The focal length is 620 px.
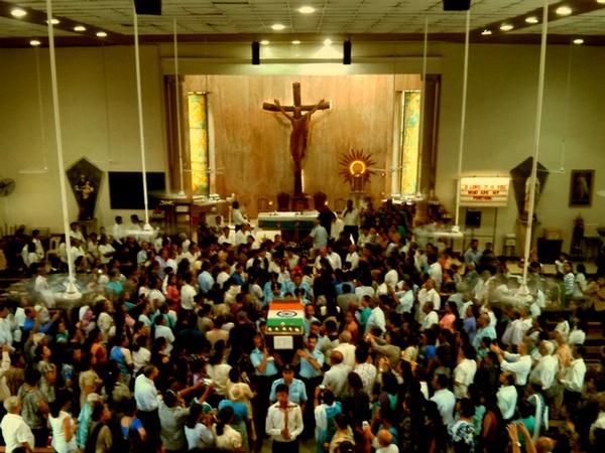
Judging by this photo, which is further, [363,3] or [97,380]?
[363,3]

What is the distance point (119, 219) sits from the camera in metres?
12.9

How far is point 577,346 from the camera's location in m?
7.70

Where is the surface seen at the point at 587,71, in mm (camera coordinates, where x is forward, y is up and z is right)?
(14734, 3706, 6821)

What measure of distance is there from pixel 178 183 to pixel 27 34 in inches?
189

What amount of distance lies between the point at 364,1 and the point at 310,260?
4.75 m

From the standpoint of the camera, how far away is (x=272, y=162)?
717 inches

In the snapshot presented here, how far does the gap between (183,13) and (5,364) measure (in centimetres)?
613

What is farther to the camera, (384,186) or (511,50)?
(384,186)

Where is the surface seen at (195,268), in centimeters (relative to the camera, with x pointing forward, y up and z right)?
(1001, -68, -175)

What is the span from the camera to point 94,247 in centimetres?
1176

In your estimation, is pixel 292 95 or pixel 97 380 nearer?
pixel 97 380

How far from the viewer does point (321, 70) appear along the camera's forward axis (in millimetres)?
15117

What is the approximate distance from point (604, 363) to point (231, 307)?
15.0 ft

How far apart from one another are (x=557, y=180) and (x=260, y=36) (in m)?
8.04

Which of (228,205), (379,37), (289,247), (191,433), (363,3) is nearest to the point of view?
(191,433)

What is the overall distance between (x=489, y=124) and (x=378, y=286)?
7.51m

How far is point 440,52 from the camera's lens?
1480 centimetres

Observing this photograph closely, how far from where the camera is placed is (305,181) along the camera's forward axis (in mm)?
18359

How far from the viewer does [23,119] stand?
15.5m

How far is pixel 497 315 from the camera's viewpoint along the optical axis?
845 cm

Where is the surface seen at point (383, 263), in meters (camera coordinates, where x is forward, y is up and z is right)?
(10.12, -0.61, 1.33)

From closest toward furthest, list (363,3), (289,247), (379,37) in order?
(363,3) < (289,247) < (379,37)
